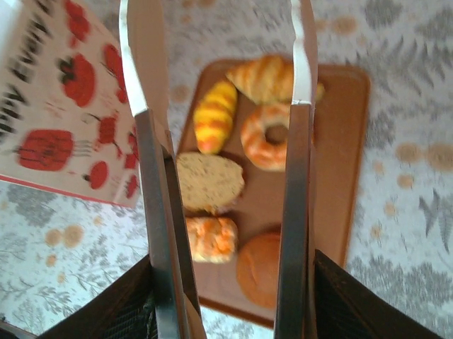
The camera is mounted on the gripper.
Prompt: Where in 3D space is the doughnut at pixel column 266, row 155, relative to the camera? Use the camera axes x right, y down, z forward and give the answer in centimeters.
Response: (5.4, -2.3, 38.3)

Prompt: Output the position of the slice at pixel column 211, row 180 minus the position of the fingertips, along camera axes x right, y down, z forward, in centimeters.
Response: (-2.5, -2.0, 30.0)

